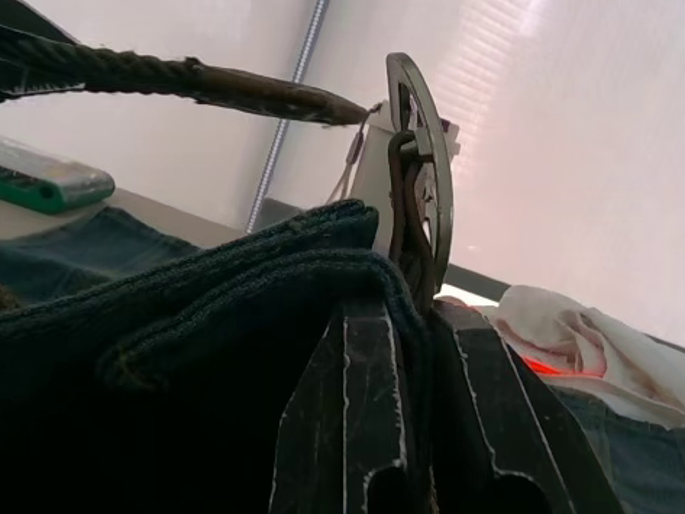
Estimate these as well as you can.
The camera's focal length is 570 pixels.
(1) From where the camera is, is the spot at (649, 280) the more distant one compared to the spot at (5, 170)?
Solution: Yes
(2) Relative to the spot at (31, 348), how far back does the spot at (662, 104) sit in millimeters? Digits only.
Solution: 668
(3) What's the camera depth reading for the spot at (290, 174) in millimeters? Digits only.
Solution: 824
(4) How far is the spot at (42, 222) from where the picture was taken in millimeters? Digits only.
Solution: 483
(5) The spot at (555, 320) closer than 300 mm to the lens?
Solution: No
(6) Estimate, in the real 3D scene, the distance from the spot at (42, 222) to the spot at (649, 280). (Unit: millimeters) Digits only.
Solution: 745
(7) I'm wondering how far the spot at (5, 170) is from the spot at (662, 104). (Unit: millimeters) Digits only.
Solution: 793
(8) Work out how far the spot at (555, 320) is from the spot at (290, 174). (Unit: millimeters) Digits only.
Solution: 434
